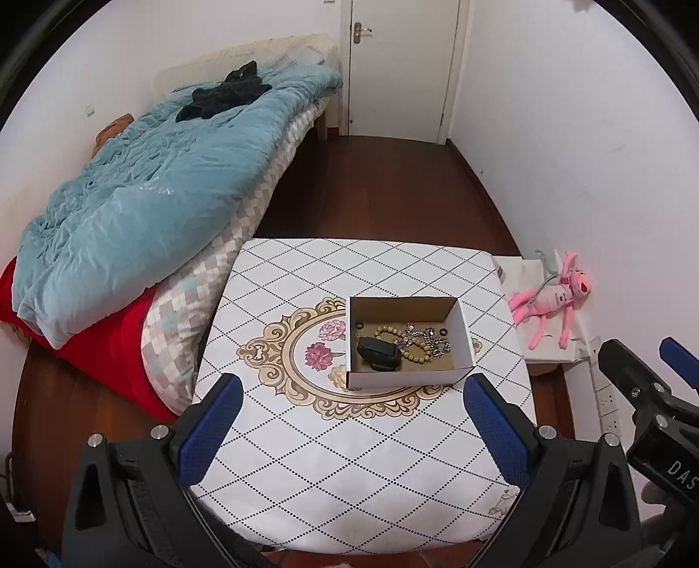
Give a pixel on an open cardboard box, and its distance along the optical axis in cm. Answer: (406,380), 35.8 cm
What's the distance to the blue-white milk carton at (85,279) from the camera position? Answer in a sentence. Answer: I don't see any blue-white milk carton in this image.
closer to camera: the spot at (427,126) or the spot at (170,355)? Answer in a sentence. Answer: That would be the spot at (170,355).
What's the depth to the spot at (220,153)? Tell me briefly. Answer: Roughly 53.0 cm from the viewpoint.
